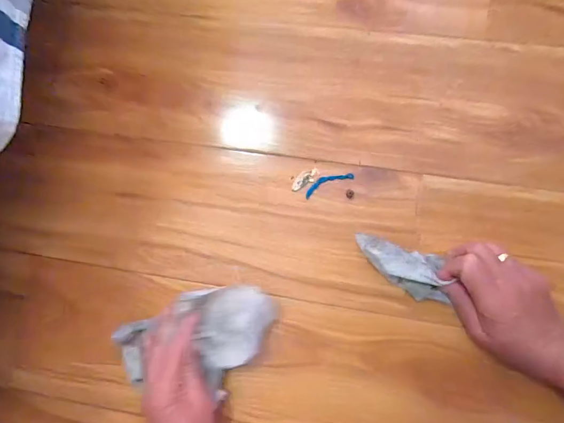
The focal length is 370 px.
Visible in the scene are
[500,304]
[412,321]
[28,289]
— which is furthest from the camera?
[28,289]

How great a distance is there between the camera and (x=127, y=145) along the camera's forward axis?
419 mm

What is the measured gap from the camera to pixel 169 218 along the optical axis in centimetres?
42.8

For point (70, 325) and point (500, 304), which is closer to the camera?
point (500, 304)

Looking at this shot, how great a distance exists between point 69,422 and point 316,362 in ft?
0.93

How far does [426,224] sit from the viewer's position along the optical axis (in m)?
0.38

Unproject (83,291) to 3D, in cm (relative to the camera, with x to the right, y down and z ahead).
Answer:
(-22.9, 9.2, 42.7)

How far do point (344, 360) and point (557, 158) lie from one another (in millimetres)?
299

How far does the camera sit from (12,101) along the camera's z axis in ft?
0.99

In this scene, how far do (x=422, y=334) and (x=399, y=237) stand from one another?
0.319ft

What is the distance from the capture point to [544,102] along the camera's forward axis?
38.2cm

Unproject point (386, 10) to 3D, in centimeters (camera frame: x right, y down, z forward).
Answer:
(11.5, -22.0, 40.7)

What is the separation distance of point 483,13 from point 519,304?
0.31 metres

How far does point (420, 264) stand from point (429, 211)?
60 mm

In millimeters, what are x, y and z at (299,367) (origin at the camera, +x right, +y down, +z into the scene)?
(18, 162, 386)

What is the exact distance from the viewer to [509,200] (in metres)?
0.38

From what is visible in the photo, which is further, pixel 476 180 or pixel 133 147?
pixel 133 147

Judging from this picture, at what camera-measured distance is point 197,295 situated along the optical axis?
37.7cm

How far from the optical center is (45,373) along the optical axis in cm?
41.0

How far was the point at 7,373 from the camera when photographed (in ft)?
1.31

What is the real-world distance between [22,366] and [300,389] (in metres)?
0.30

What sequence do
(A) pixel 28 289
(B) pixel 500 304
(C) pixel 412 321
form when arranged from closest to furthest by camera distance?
(B) pixel 500 304 → (C) pixel 412 321 → (A) pixel 28 289

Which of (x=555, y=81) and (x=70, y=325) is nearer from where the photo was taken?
(x=555, y=81)
